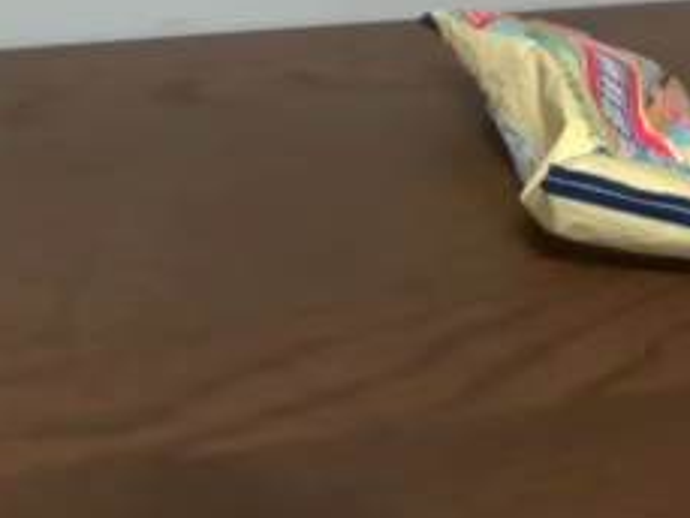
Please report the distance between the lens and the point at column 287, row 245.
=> 17.3 inches
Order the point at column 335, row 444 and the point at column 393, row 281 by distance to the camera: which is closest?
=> The point at column 335, row 444
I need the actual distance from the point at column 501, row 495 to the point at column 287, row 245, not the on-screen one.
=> 6.0 inches
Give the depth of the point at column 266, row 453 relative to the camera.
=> 13.3 inches
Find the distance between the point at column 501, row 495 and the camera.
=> 13.2 inches
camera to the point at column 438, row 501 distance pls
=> 13.0 inches
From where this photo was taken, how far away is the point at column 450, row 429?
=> 14.0 inches
